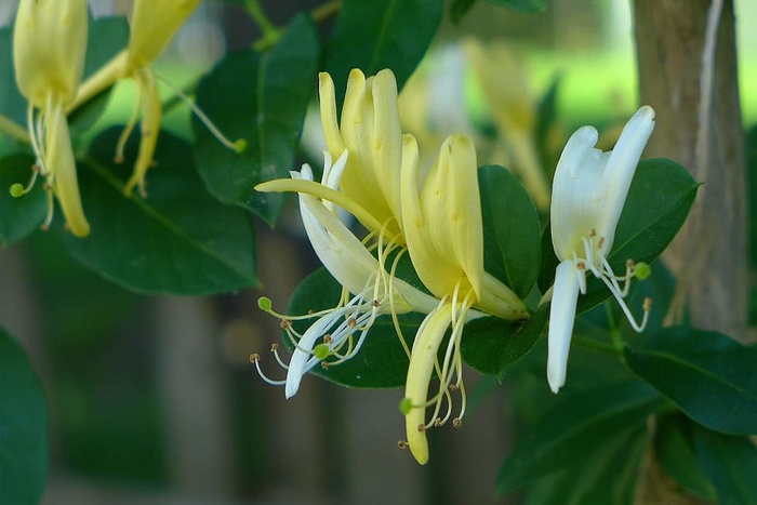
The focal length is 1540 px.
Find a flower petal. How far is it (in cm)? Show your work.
Location: (561, 322)
Opposite edges: (555, 393), (568, 260)
Apparent size = √((568 - 555)² + (393 - 260)²) = 134 px
True size ≈ 1.5 cm
Distance = focal length · true size / apparent size = 1540 · 1.5 / 134 = 17.2 cm
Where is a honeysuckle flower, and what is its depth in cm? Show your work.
Location: (446, 278)
Opposite edges: (423, 463), (452, 135)
Apparent size = √((452 - 423)² + (463 - 135)²) = 329 px
True size ≈ 3.7 cm
Distance = focal length · true size / apparent size = 1540 · 3.7 / 329 = 17.3 cm
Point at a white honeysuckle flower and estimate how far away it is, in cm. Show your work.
Location: (591, 227)
Opposite edges: (554, 391), (640, 108)
Apparent size = √((640 - 554)² + (391 - 108)²) = 296 px
True size ≈ 3.4 cm
Distance = focal length · true size / apparent size = 1540 · 3.4 / 296 = 17.7 cm
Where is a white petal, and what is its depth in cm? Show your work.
Location: (623, 170)
Opposite edges: (602, 249), (645, 105)
Apparent size = √((645 - 602)² + (249 - 105)²) = 150 px
True size ≈ 1.7 cm
Distance = focal length · true size / apparent size = 1540 · 1.7 / 150 = 17.5 cm
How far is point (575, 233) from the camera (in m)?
0.177
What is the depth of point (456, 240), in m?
0.172
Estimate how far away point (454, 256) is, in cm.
17.6
